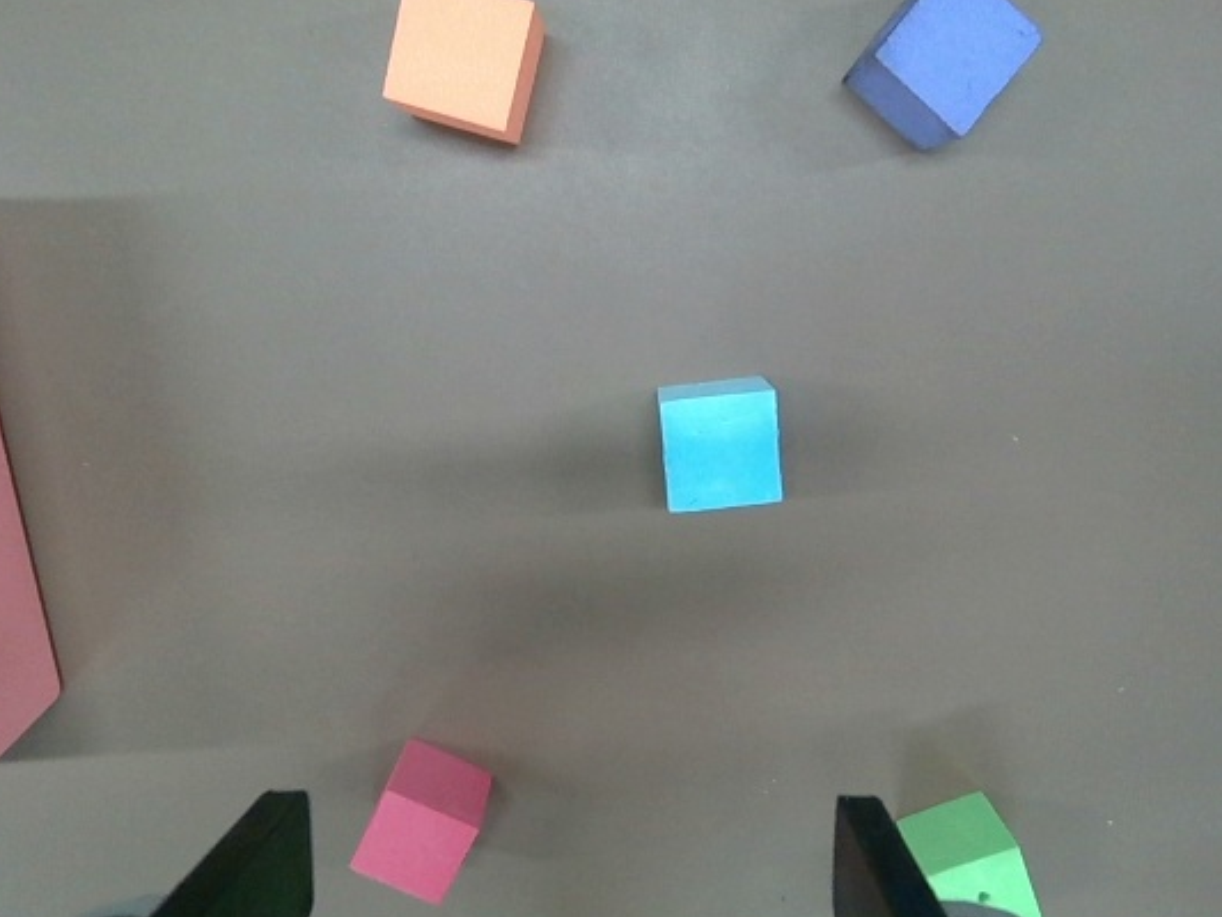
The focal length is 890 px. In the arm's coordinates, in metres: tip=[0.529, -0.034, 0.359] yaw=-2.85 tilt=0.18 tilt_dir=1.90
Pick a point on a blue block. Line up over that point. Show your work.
Blue block: pixel (954, 44)
Where the gripper would land: (609, 418)
Offset right in the picture ≈ 0.170 m
Offset up in the picture ≈ 0.188 m
Picture right, in the arm's axes = (cos(yaw), sin(yaw)) = (cos(-2.85), sin(-2.85)) = (-0.958, -0.287)
Picture up, in the arm's axes = (-sin(yaw), cos(yaw)) = (0.287, -0.958)
Move = offset right × picture right + offset up × picture up = 0.170 × (-0.958, -0.287) + 0.188 × (0.287, -0.958) = (-0.109, -0.229) m
Target = tip + move = (0.529, -0.034) + (-0.109, -0.229) = (0.420, -0.263) m
Distance to move = √((-0.109)² + (-0.229)²) = 0.254 m
Lined up already (within 0.02 m)? 0.254 ≥ 0.02, so no
